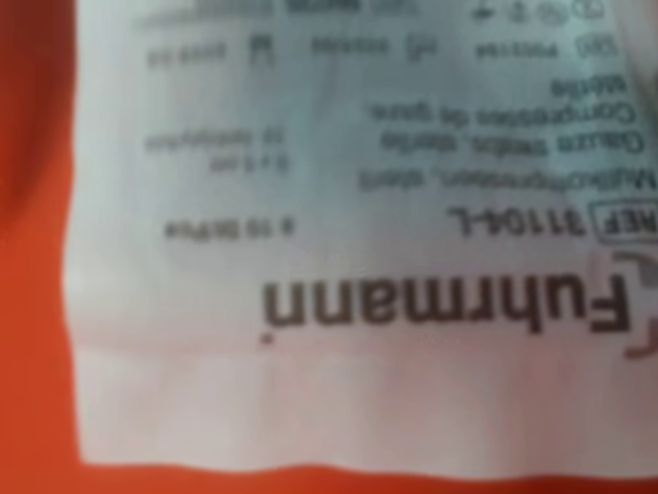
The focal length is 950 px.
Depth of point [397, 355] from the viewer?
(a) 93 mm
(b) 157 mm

a

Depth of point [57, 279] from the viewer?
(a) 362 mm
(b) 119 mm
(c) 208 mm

b

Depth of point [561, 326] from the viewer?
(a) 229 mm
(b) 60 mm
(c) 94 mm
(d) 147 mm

c

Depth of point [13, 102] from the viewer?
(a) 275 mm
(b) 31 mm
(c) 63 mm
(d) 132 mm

d

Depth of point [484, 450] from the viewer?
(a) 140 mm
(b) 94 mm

b

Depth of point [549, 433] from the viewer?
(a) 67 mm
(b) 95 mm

b

